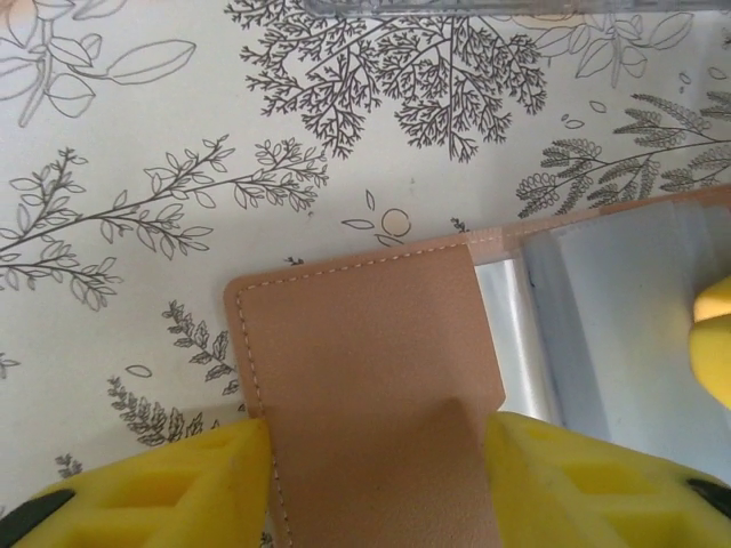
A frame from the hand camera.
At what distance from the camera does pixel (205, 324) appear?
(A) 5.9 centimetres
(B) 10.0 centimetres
B
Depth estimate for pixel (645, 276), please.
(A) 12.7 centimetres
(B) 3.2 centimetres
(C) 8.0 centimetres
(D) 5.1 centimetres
A
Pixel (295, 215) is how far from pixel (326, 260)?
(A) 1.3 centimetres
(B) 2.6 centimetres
A
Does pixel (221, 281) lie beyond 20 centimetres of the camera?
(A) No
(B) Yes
A
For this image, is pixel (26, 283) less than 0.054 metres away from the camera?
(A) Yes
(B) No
B
